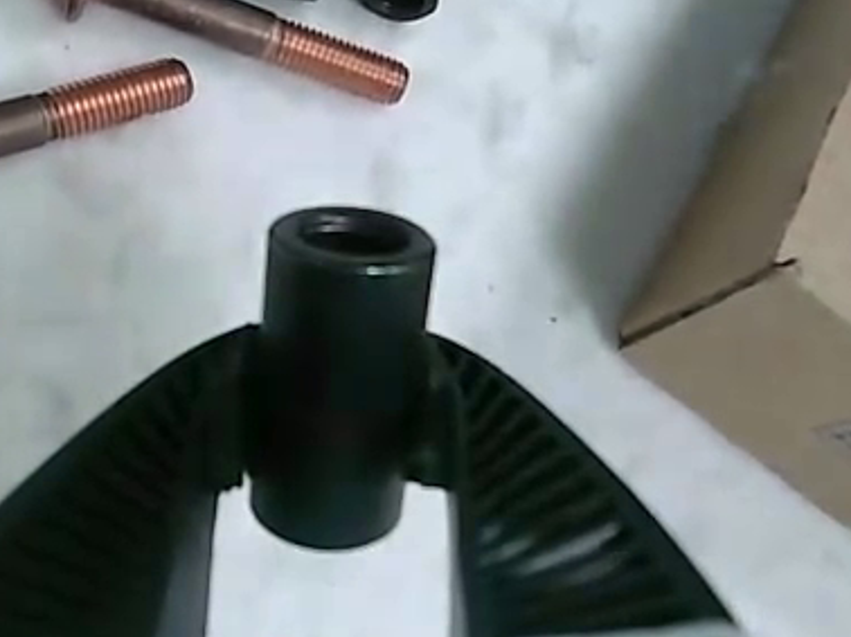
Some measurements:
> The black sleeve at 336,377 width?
Looks like 0.9in.
